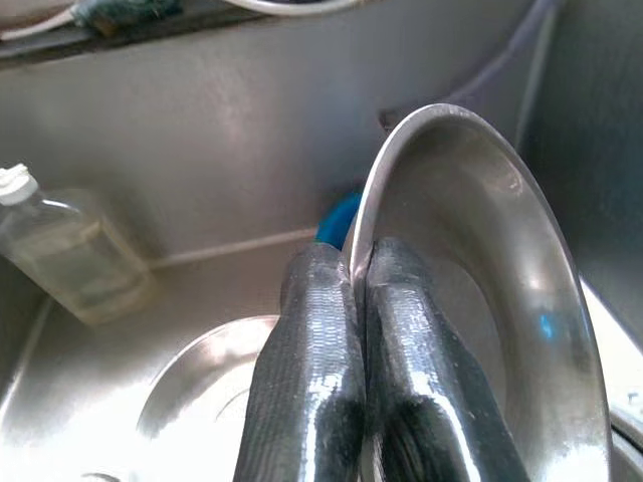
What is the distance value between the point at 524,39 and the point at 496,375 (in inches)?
10.46

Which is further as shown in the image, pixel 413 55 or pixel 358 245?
pixel 413 55

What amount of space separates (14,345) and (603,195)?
0.50 m

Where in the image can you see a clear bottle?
(60, 252)

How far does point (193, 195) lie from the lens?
1.196ft

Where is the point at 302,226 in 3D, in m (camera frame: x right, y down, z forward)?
(-0.023, -0.012, 0.406)

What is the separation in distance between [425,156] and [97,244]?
29.9 centimetres

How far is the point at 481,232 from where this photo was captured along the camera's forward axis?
0.615 ft

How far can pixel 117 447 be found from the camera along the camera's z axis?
0.29 metres

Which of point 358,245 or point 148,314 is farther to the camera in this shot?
point 148,314

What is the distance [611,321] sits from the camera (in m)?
0.30

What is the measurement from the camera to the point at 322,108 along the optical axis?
1.074 feet

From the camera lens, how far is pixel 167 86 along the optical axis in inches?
11.69

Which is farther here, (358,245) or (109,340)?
(109,340)

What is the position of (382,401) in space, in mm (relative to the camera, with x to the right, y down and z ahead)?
(9, 25, 61)

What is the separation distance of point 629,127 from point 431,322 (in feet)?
0.90

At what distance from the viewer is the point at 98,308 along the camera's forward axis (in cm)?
36.3

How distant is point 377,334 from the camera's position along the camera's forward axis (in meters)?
0.07
